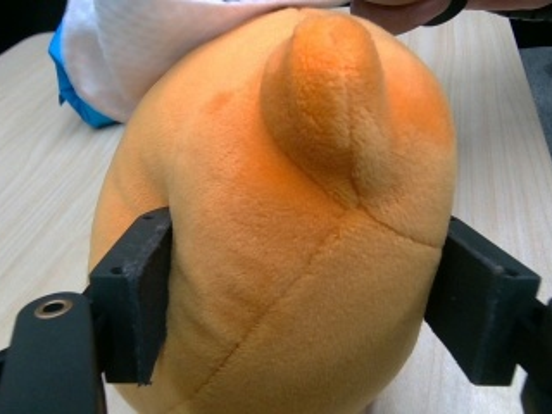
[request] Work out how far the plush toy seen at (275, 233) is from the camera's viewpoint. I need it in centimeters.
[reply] 6.7 centimeters
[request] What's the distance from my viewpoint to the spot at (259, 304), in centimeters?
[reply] 6.9 centimeters
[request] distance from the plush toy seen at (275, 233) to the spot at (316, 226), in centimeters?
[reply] 0.7 centimeters
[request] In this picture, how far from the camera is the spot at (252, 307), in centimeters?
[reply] 6.9 centimeters
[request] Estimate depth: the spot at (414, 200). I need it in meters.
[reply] 0.069 meters
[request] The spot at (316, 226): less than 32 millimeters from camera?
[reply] no
